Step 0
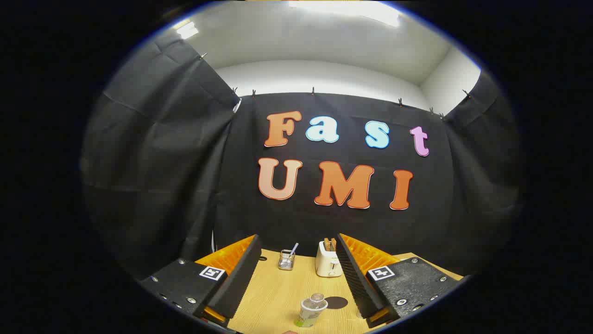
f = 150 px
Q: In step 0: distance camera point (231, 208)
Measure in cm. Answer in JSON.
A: {"estimate_cm": 92.3}
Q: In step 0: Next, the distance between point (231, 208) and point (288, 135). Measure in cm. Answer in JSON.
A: {"estimate_cm": 69.4}
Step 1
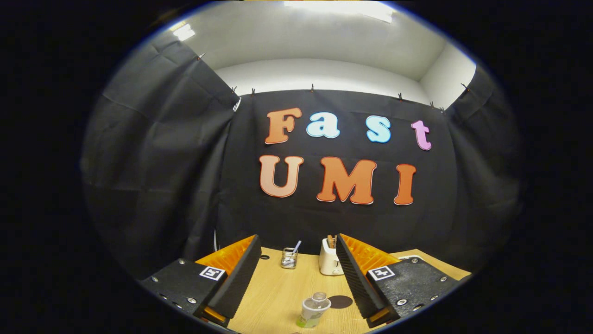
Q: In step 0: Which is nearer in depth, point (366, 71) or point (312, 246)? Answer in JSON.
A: {"estimate": "point (312, 246)"}
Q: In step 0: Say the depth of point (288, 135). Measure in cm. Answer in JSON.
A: {"estimate_cm": 101.7}
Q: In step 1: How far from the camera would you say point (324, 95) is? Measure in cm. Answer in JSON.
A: {"estimate_cm": 107.3}
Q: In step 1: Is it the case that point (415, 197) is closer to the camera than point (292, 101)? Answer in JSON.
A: {"estimate": true}
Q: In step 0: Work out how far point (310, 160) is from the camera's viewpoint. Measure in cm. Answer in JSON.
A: {"estimate_cm": 93.9}
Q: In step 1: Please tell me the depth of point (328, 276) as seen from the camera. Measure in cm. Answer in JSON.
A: {"estimate_cm": 49.1}
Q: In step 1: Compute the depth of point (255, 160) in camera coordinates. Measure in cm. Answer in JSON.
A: {"estimate_cm": 99.4}
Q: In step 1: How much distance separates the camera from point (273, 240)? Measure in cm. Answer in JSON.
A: {"estimate_cm": 86.8}
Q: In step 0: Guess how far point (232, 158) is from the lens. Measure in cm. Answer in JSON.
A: {"estimate_cm": 100.1}
